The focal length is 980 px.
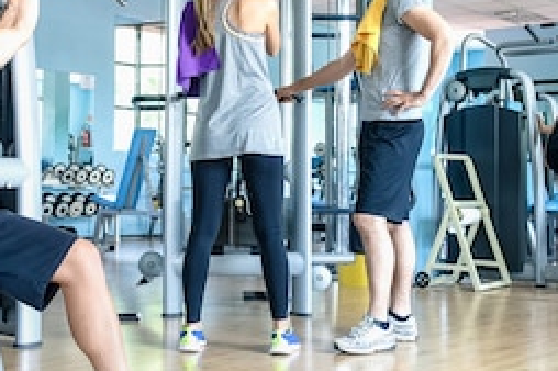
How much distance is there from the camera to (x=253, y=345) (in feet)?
11.1

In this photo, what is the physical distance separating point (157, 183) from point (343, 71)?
267 inches

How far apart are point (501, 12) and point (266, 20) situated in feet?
31.1

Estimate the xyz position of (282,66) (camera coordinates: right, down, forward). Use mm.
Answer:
(14, -530, 4335)

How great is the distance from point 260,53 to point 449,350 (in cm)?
119

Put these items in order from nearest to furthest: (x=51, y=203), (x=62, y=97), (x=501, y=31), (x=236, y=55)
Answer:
1. (x=236, y=55)
2. (x=51, y=203)
3. (x=62, y=97)
4. (x=501, y=31)

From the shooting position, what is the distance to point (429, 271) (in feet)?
18.5

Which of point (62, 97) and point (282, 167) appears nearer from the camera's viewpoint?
point (282, 167)

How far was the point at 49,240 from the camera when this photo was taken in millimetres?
1915

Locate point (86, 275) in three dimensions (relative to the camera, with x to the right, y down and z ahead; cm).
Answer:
(-38, 18, 194)

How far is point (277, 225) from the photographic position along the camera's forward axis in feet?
10.4

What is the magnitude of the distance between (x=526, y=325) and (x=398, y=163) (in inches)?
45.2

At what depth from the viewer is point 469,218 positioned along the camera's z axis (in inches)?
220

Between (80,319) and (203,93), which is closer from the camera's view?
(80,319)

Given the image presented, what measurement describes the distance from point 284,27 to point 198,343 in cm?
180

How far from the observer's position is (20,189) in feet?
9.94

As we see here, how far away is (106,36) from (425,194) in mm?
5354

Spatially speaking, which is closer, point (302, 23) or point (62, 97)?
point (302, 23)

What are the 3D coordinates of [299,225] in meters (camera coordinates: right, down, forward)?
(0.09, 0.16, 4.06)

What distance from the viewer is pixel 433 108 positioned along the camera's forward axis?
21.5 ft

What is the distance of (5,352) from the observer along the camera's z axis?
319 cm

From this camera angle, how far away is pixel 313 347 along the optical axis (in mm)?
3340

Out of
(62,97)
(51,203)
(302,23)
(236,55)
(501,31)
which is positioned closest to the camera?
(236,55)
